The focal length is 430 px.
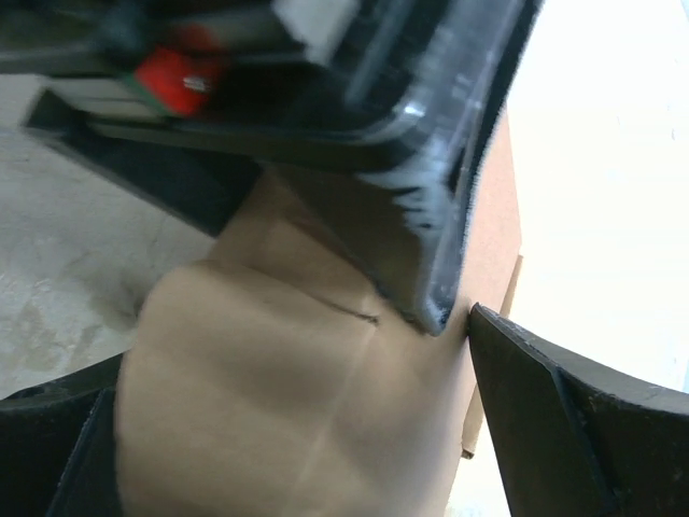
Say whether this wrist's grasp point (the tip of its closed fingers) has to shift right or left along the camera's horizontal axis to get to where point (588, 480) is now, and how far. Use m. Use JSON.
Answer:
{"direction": "right", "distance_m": 0.043}

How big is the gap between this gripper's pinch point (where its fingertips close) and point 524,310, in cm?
22.2

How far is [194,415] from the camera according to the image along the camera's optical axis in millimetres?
69

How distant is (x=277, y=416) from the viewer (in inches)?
2.81

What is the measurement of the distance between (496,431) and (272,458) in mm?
75

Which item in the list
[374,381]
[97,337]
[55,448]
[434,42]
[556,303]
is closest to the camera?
[434,42]

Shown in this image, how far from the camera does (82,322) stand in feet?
0.532

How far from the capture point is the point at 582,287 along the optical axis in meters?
0.376

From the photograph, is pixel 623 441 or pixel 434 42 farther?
pixel 623 441

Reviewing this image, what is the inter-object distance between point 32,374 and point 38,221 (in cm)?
5.6

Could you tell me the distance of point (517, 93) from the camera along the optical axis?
0.323m

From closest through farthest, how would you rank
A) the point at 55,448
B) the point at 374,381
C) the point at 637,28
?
the point at 55,448 → the point at 374,381 → the point at 637,28

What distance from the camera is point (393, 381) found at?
92 mm

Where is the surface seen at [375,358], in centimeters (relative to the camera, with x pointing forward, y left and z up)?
(8.3, -0.4, -1.8)

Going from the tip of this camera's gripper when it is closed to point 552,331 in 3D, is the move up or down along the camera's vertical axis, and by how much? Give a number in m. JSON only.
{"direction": "down", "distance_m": 0.037}

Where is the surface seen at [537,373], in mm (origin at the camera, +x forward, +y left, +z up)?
(93, -41, -24)

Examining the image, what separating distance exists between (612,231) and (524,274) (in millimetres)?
152

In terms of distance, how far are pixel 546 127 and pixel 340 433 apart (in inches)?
13.56

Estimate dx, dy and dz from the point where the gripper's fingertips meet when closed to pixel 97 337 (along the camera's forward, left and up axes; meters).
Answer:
(0.015, 0.099, -0.011)

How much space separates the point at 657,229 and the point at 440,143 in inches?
21.51

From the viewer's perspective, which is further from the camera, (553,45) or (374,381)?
(553,45)

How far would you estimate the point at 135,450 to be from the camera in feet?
0.232

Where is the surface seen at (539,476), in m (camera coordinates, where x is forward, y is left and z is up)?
(0.092, -0.041, -0.047)

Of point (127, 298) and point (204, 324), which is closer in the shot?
point (204, 324)

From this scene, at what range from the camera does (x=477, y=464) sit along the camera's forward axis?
0.960ft

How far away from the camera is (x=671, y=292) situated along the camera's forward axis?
1.618 feet

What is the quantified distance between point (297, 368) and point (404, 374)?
3.3cm
